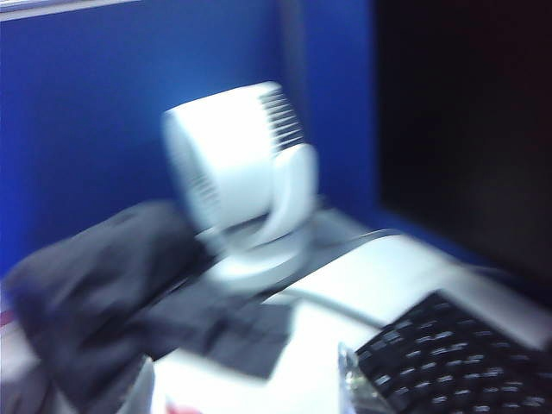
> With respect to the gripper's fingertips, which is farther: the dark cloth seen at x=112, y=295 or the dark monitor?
The dark cloth.
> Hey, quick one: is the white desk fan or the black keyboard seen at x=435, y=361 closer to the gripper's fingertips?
The black keyboard.
